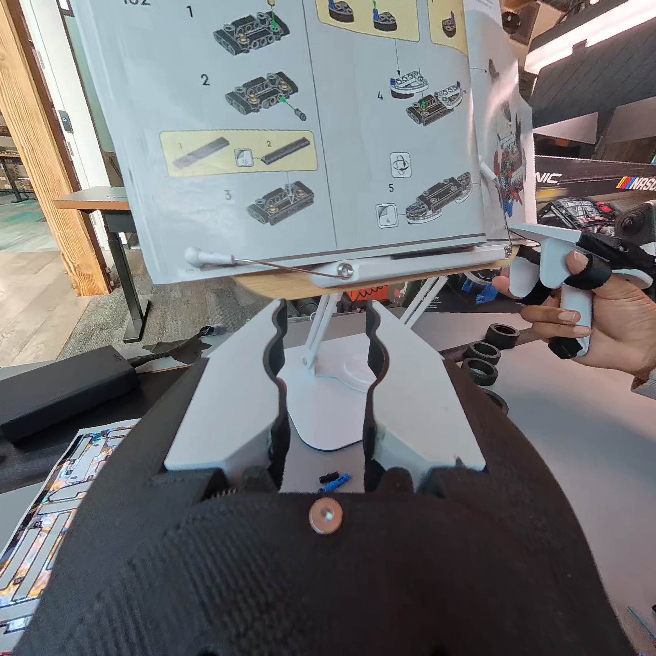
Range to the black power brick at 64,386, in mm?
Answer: 261
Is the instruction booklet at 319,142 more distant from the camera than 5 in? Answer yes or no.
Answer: Yes.
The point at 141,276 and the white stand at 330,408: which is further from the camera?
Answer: point at 141,276
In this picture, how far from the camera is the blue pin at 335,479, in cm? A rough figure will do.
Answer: 23
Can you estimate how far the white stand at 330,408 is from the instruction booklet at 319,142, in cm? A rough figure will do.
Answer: 23
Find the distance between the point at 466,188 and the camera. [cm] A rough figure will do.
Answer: 22
